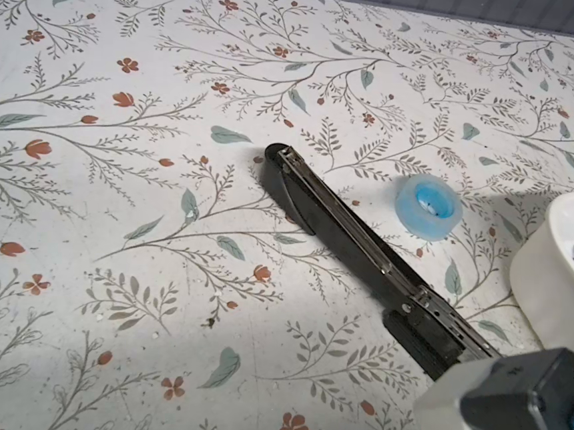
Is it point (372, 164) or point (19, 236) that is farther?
point (372, 164)

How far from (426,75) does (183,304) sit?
378 millimetres

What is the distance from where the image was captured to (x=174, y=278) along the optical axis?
0.908ft

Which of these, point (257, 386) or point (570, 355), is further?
point (257, 386)

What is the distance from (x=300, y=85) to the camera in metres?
0.43

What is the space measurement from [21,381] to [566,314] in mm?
325

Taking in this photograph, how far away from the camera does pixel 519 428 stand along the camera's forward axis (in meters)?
0.11

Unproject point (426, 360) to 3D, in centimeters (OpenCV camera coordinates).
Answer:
(9.1, 8.8, 28.2)

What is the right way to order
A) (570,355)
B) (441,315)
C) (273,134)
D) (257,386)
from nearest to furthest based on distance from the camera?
(570,355), (257,386), (441,315), (273,134)

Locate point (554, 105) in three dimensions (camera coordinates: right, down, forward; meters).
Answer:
(0.331, -0.126, 0.553)

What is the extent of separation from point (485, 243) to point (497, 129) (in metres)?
0.17

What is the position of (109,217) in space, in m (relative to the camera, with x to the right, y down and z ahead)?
(-0.112, 0.002, 0.290)

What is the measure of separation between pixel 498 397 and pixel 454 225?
9.78 inches

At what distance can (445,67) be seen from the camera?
0.53m

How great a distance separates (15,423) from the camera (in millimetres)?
209

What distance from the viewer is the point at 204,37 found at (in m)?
0.43

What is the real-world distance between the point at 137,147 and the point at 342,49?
259mm

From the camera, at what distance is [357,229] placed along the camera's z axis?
0.991ft

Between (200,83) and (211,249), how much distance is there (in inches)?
6.23

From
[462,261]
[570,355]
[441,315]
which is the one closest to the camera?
[570,355]

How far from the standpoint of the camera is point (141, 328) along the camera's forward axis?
0.827 feet

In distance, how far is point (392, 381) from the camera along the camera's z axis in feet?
0.90

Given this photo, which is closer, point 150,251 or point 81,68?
point 150,251
